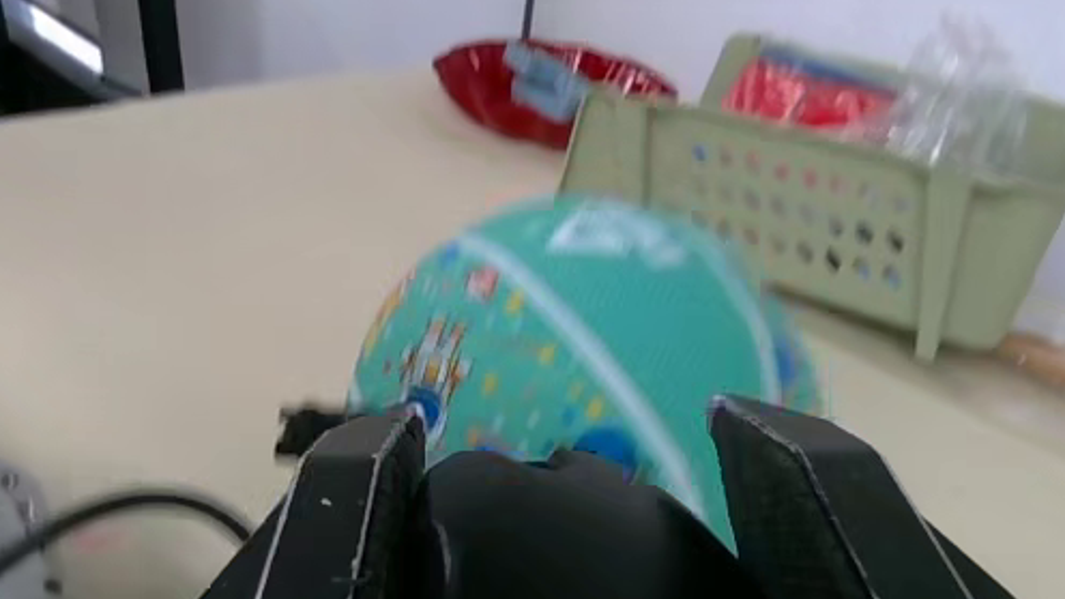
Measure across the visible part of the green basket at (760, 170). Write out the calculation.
Physical span ≈ 28.9 cm
Edge pixels: (576, 122), (1046, 245)
Span in the image = sqrt((1046 - 576)^2 + (245 - 122)^2) = 486 px
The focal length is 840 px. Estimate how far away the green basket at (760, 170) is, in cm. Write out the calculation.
Distance = focal length * physical span / span in the image = 840 * 28.9 / 486 = 50.0 cm
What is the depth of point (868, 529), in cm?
6.5
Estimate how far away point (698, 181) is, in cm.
53.3
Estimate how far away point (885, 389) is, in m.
0.479
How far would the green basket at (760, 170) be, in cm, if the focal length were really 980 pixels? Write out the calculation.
Distance = focal length * physical span / span in the image = 980 * 28.9 / 486 = 58.3 cm
